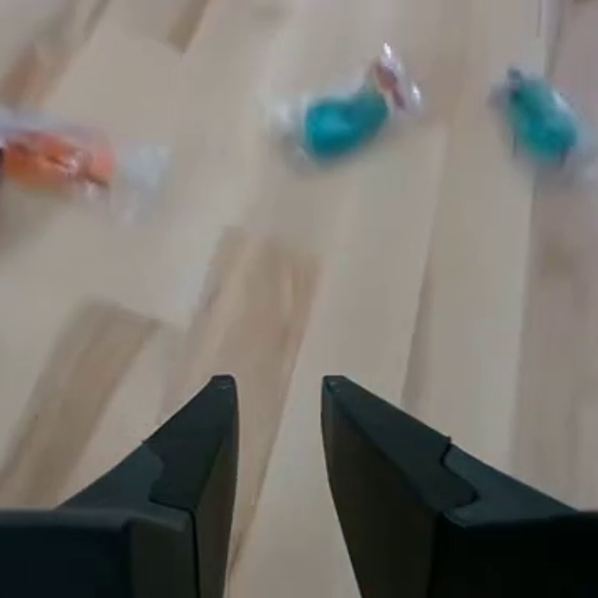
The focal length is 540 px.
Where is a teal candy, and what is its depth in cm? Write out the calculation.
Position in the image: (344, 118)
Edges: (339, 98), (352, 150)
Span in pixels = √((352 - 339)² + (150 - 98)²) = 54 px
True span ≈ 2.4 cm
Depth = focal length · true span / span in pixels = 540 · 2.4 / 54 = 24.0 cm
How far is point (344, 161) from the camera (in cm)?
24.4
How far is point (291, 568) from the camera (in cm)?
18.3
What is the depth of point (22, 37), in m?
0.239
